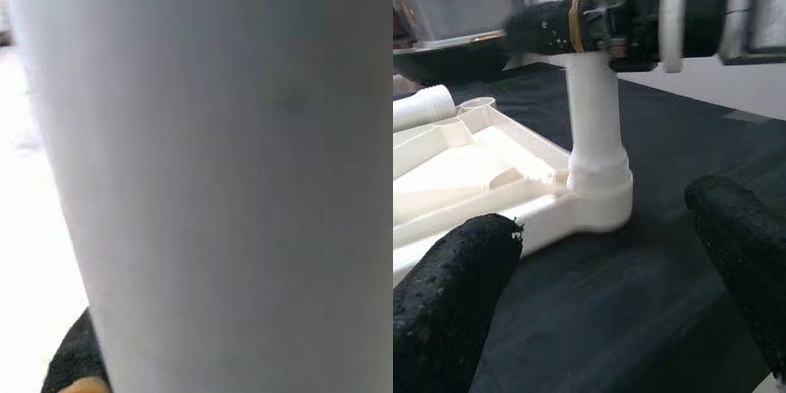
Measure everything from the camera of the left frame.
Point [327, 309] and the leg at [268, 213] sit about 0.016 metres from each other.
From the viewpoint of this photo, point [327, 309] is 0.049 metres away.
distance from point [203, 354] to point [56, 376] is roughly 0.026 metres
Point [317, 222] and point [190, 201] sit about 0.015 metres from each other.
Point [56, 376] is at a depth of 0.063 metres.
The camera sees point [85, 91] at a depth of 0.045 metres.
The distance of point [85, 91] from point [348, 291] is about 0.039 metres.
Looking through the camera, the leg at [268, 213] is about 0.044 metres away.
